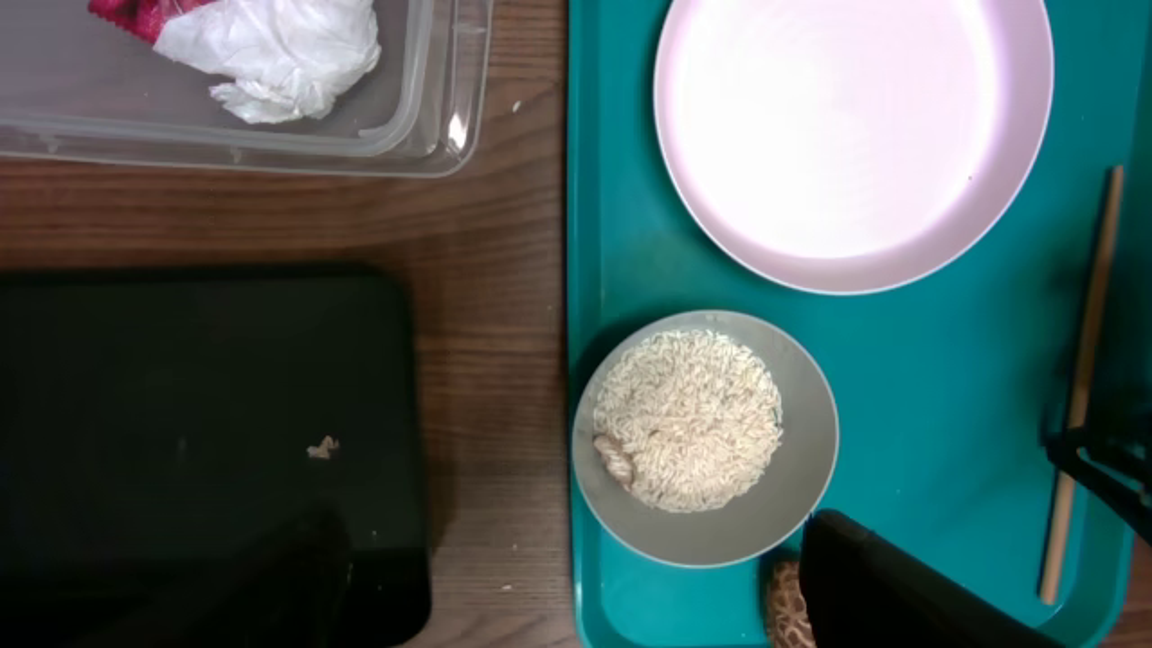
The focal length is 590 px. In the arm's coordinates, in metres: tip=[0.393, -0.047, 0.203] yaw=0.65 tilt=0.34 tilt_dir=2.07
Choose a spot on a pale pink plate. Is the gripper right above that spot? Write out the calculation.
Pale pink plate: at (854, 110)
Where the gripper would land: (555, 342)
Offset right in the picture ≈ 0.146 m
Offset up in the picture ≈ 0.116 m
Picture right, in the arm's axes = (cos(yaw), sin(yaw)) = (cos(0.65), sin(0.65)) = (0.796, 0.605)
Picture up, in the arm's axes = (-sin(yaw), cos(yaw)) = (-0.605, 0.796)
Move = offset right × picture right + offset up × picture up = 0.146 × (0.796, 0.605) + 0.116 × (-0.605, 0.796) = (0.046, 0.181) m
Target = tip + move = (0.393, -0.047) + (0.046, 0.181) = (0.439, 0.134) m
Distance to move = √(0.046² + 0.181²) = 0.187 m
Lined up (within 0.02 m)? 0.187 ≥ 0.02, so no
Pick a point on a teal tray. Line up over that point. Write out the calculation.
Teal tray: at (942, 351)
Where the gripper would land: (555, 342)
Offset right in the picture ≈ 0.205 m
Offset up in the picture ≈ -0.005 m
Picture right, in the arm's axes = (cos(yaw), sin(yaw)) = (cos(0.65), sin(0.65)) = (0.796, 0.605)
Picture up, in the arm's axes = (-sin(yaw), cos(yaw)) = (-0.605, 0.796)
Move = offset right × picture right + offset up × picture up = 0.205 × (0.796, 0.605) + (-0.005) × (-0.605, 0.796) = (0.166, 0.120) m
Target = tip + move = (0.393, -0.047) + (0.166, 0.120) = (0.559, 0.073) m
Distance to move = √(0.166² + 0.120²) = 0.205 m
Already lined up (within 0.02 m)? 0.205 ≥ 0.02, so no
